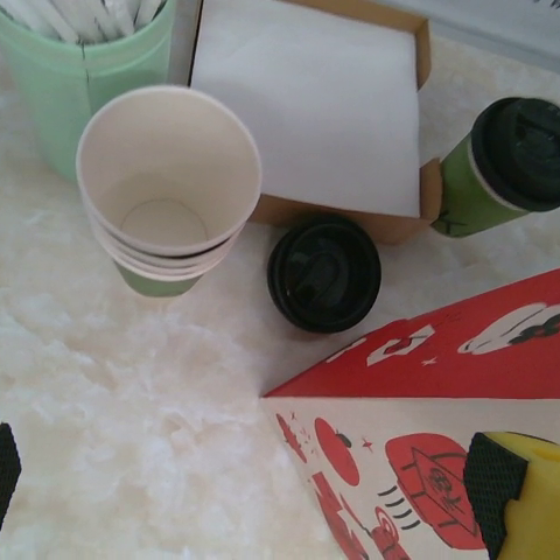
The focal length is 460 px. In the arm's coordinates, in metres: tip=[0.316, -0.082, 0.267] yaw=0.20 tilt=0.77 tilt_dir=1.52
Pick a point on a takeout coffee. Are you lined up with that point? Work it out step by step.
Takeout coffee: pixel (515, 163)
Going straight down, the gripper lands at: (158, 428)
Gap right in the image ~ 0.220 m
Gap up in the image ~ 0.173 m
Image right, in the arm's axes = (cos(yaw), sin(yaw)) = (cos(0.20), sin(0.20)) = (0.980, 0.199)
Image up, in the arm's axes = (-sin(yaw), cos(yaw)) = (-0.199, 0.980)
Move = gap right * image right + gap up * image up = 0.220 * (0.980, 0.199) + 0.173 * (-0.199, 0.980) = (0.181, 0.213) m
Target = tip + move = (0.316, -0.082) + (0.181, 0.213) = (0.497, 0.131) m
Length of the move = sqrt(0.181**2 + 0.213**2) = 0.280 m
Lined up (within 0.02 m)? 0.280 >= 0.02, so no
